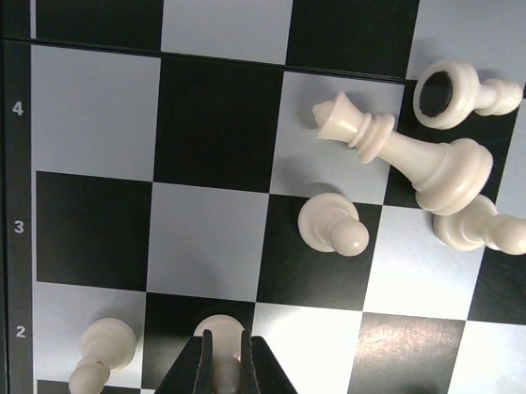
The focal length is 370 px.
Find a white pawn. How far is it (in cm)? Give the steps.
Pixel: (108, 342)
Edges: (68, 386), (127, 325)
Apparent size = √((127 - 68)² + (386 - 325)²) = 85 px
Actual size ≈ 2.2 cm
Distance = focal length × actual size / apparent size = 370 × 2.2 / 85 = 9.6 cm
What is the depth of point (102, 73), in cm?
9.3
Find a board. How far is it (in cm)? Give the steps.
Pixel: (167, 160)
Edges: (7, 225), (431, 225)
Apparent size = 431 - 7 = 424 px
Actual size ≈ 11.8 cm
Distance = focal length × actual size / apparent size = 370 × 11.8 / 424 = 10.3 cm
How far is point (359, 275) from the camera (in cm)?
10.4
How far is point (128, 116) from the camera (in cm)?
9.5
